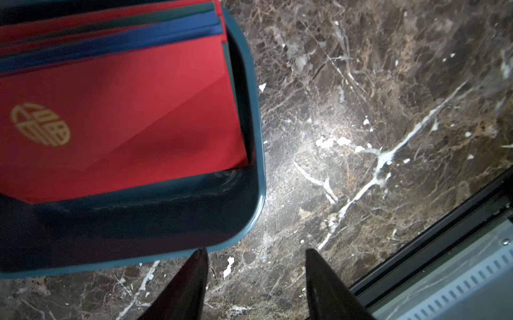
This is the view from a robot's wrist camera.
Q: Where does the red envelope near x=111, y=122 sit laterally compared with the fingertips?
A: It comes to 0.088 meters left.
Q: Ignoring left-right and up-down, how far ahead of the fingers along the gripper's pointing direction is the red envelope near x=111, y=122?
A: Something like 0.047 meters.
